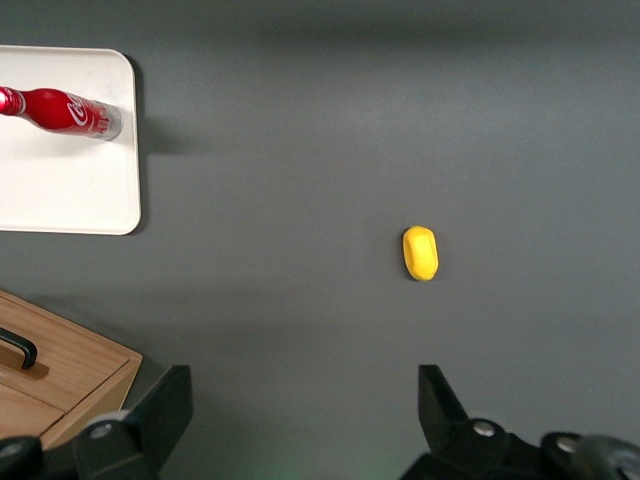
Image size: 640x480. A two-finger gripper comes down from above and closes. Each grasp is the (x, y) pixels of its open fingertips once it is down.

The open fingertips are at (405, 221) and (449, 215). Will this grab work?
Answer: No

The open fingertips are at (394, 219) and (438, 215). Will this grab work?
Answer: No

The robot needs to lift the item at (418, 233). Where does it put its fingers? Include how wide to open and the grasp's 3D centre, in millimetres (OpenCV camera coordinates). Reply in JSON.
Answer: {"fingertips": [[396, 253], [440, 249]], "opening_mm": 65, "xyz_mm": [140, 17, 575]}

